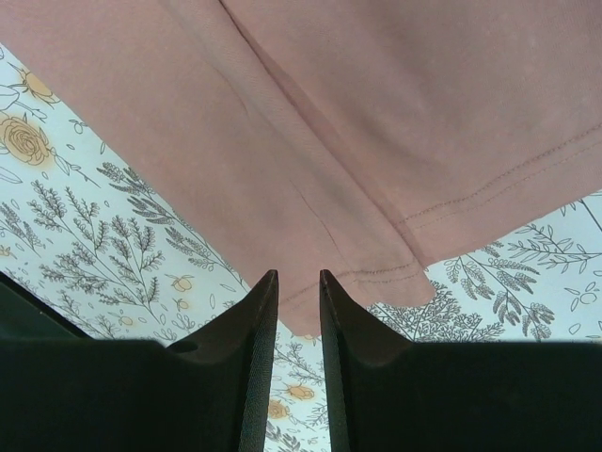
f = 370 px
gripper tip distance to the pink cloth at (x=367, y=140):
7.3 cm.
